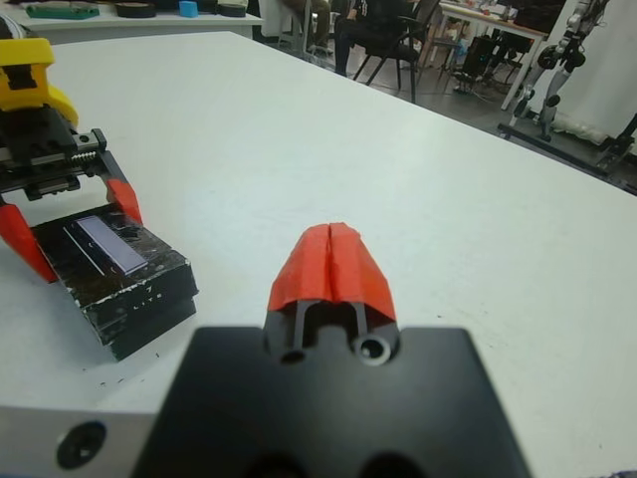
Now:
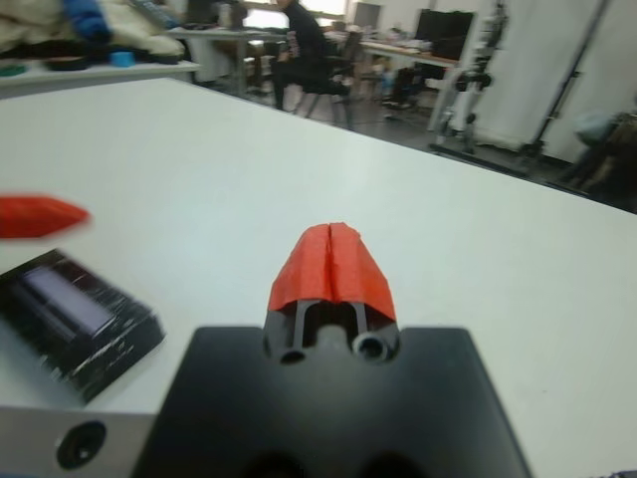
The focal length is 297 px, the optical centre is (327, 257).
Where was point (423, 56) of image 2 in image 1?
[508, 24]
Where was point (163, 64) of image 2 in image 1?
[227, 16]
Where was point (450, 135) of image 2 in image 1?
[526, 117]
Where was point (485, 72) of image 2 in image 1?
[579, 50]
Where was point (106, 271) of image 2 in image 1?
[147, 223]
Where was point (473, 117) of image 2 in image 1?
[556, 99]
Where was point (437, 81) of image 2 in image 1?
[520, 54]
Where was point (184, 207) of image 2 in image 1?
[228, 169]
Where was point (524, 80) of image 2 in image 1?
[620, 64]
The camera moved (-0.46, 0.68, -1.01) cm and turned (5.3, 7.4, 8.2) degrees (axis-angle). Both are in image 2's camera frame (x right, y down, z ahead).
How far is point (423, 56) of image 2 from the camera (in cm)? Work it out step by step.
In image 1: (508, 24)
Lens distortion: small
Without the rotation = (508, 24) rotated by (-5.3, -7.4, -8.2) degrees = (421, 59)
Parallax in y = 59 − 56 = 3 px, too small to triangulate
Depth by eye ≈ 364.5 cm
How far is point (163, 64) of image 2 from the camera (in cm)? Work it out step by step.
In image 1: (227, 16)
Lens distortion: small
Without the rotation = (227, 16) rotated by (-5.3, -7.4, -8.2) degrees = (159, 65)
Parallax in x = 159 − 163 = -4 px, too small to triangulate
Depth by eye ≈ 113.2 cm
